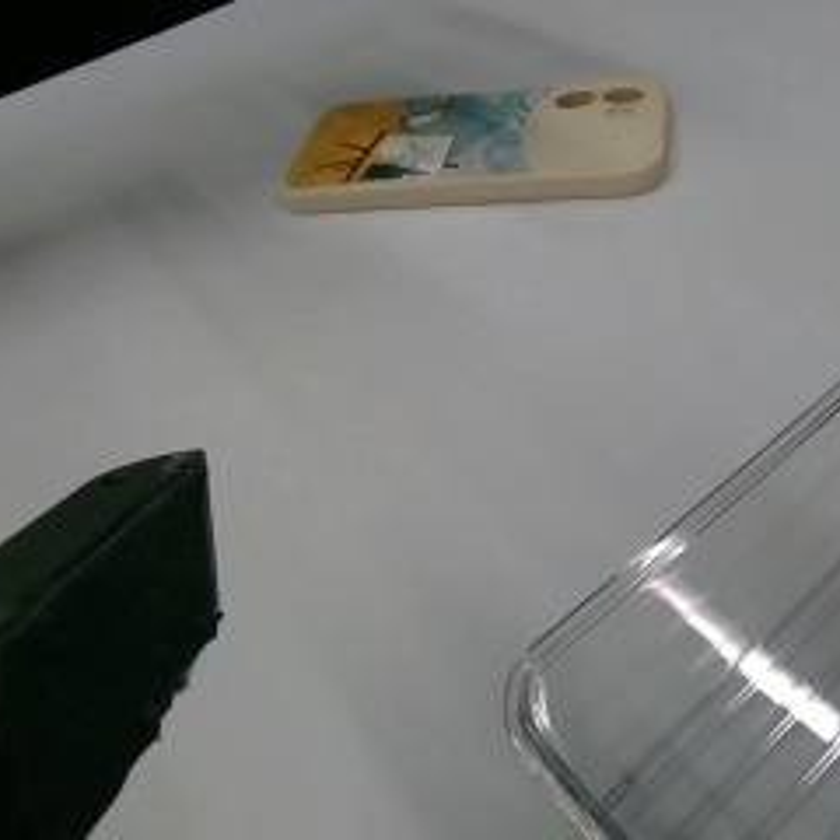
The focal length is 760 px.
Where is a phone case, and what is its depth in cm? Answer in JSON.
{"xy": [533, 145], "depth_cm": 31.8}
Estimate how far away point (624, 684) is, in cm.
17.9
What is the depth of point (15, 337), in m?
0.317
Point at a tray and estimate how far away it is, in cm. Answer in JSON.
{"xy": [743, 701], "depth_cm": 17.1}
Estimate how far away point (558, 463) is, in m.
0.223
